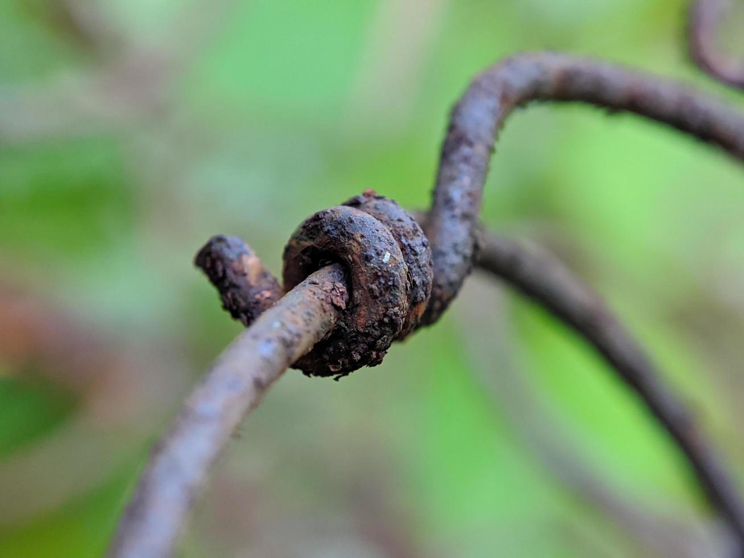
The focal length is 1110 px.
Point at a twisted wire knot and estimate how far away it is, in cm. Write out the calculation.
Pixel: (369, 277)
Edges: (208, 277), (431, 279)
Span in the image = √((431 - 208)² + (279 - 277)²) = 223 px
Actual span ≈ 1.3 cm
Distance = focal length × actual span / span in the image = 1110 × 1.3 / 223 = 6.5 cm
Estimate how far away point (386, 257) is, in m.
0.06
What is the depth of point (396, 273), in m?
0.06
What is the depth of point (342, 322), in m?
0.06
